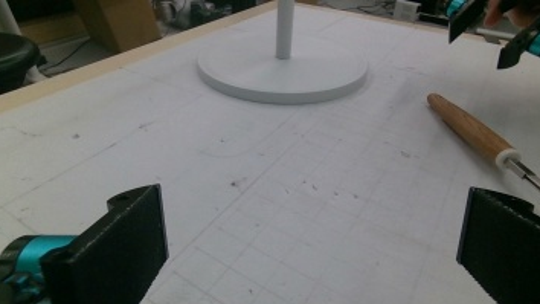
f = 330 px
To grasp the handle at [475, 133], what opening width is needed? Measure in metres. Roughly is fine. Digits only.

0.02

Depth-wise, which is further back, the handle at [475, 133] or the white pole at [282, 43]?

white pole

